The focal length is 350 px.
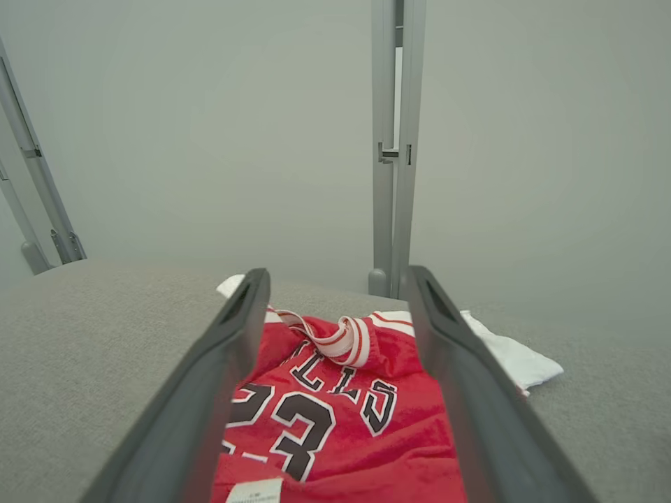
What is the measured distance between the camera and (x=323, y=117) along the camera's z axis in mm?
634

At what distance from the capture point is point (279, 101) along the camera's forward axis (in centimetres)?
65.0

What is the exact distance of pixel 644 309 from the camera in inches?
22.51

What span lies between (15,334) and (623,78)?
0.837m

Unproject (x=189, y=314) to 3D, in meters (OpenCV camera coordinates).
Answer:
(-0.171, 0.074, 0.399)

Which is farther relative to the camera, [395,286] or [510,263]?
[395,286]

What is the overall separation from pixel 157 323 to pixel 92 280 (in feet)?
0.657

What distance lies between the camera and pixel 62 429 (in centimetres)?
26.4

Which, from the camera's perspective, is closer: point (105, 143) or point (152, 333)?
point (152, 333)

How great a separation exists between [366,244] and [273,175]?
0.804 ft

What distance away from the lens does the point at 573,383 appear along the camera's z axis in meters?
0.294

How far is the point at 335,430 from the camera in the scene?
9.37 inches

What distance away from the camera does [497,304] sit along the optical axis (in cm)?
66.0

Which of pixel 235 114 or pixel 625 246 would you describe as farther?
pixel 235 114

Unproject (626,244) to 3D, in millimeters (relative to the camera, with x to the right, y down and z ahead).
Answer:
(457, -10, 541)

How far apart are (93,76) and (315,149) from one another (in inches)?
23.00

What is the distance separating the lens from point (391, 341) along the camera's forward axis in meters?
0.300
